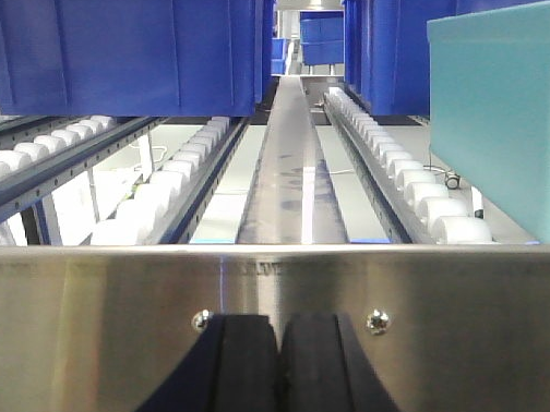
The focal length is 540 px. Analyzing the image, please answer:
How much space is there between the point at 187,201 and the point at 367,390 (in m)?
0.339

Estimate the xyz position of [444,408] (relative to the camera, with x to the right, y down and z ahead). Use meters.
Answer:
(0.060, 0.072, 0.195)

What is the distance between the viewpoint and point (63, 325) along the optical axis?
19.6cm

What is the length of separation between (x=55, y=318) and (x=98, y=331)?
1.6 centimetres

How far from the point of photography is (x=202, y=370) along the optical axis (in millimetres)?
87

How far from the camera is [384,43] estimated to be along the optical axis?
0.626 metres

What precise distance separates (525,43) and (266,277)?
0.540 feet

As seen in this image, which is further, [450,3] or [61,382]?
[450,3]

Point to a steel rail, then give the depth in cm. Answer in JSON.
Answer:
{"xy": [501, 329], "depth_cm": 19.2}

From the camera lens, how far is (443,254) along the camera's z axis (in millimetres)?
191

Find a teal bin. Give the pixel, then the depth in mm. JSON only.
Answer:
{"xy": [535, 122], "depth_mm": 247}

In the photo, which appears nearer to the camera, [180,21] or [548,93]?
[548,93]

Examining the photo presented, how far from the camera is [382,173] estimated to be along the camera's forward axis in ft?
1.489

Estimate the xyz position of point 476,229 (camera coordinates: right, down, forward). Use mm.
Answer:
(106, 12, 287)

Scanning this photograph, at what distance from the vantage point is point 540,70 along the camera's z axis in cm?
23.8

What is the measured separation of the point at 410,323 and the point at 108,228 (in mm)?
167

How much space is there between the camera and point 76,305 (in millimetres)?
195

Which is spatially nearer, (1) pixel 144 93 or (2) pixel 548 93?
(2) pixel 548 93

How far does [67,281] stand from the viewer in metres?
0.193
